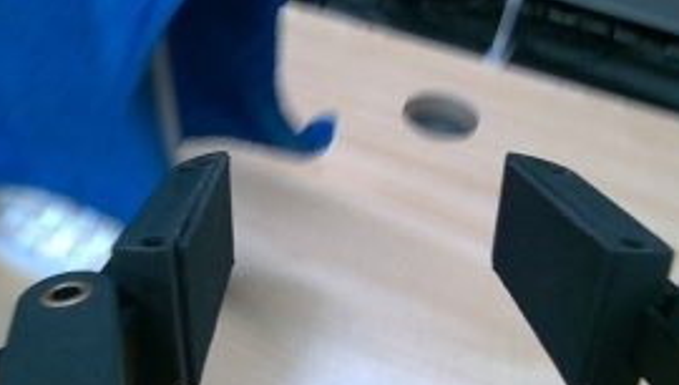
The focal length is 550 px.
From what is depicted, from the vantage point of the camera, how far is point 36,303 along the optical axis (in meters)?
0.07

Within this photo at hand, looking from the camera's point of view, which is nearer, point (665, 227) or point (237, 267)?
point (237, 267)

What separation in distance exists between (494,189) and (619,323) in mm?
244

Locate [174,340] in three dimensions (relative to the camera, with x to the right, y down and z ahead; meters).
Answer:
(-0.023, 0.020, 0.075)

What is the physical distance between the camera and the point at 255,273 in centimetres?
26.1

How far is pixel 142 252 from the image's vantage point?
7.1cm

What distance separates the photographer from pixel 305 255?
271 mm

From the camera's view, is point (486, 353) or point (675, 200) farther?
point (675, 200)

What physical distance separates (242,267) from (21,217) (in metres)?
0.12

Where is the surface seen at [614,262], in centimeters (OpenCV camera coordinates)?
(3.7, 0.9, 7.4)

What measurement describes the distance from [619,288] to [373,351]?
17.2 centimetres

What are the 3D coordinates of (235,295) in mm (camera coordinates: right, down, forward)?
(-48, 47, 251)

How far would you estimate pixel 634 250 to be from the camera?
0.242 ft

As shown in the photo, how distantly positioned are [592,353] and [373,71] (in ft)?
1.10

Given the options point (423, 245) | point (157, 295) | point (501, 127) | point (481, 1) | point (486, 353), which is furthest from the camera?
point (481, 1)

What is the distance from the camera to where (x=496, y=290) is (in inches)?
10.43

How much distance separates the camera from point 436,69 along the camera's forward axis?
1.324ft

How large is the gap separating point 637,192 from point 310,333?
0.704ft

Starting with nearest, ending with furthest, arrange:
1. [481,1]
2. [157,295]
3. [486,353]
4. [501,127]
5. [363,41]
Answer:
1. [157,295]
2. [486,353]
3. [501,127]
4. [363,41]
5. [481,1]

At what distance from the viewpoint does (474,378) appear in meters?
0.23

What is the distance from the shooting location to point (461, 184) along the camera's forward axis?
317 mm

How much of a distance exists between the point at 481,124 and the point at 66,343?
12.96 inches
